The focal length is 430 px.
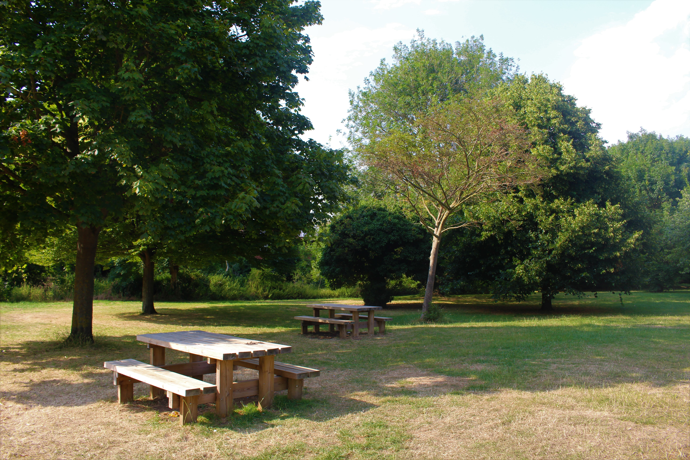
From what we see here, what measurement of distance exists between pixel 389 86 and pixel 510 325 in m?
23.0

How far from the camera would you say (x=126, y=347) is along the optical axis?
9.40 meters

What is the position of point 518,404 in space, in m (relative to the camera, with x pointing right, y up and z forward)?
(2.06, -2.07, 5.04)

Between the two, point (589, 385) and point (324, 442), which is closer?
point (324, 442)

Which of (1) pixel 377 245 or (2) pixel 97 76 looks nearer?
(2) pixel 97 76

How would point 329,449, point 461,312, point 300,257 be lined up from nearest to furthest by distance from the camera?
point 329,449 < point 461,312 < point 300,257

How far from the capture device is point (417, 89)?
3125 cm

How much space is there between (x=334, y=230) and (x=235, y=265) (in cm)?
1554

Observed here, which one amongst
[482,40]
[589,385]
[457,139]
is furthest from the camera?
[482,40]

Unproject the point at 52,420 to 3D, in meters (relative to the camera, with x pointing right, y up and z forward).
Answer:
(-3.18, -2.07, 4.62)

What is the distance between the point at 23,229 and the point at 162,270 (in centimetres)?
1801

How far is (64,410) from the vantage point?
5.00m

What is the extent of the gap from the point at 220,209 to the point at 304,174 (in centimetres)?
244

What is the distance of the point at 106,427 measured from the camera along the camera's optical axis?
14.4ft

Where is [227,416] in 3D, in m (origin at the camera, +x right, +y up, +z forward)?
(-1.28, -2.04, 4.66)

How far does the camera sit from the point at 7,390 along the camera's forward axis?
5895 millimetres

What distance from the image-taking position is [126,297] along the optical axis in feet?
82.7

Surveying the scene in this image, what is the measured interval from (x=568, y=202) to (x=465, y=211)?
13.0 feet

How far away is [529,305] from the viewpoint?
73.9 feet

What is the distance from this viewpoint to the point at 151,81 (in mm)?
8812

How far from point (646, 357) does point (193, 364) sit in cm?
803

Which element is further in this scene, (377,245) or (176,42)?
(377,245)

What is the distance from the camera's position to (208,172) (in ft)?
26.9
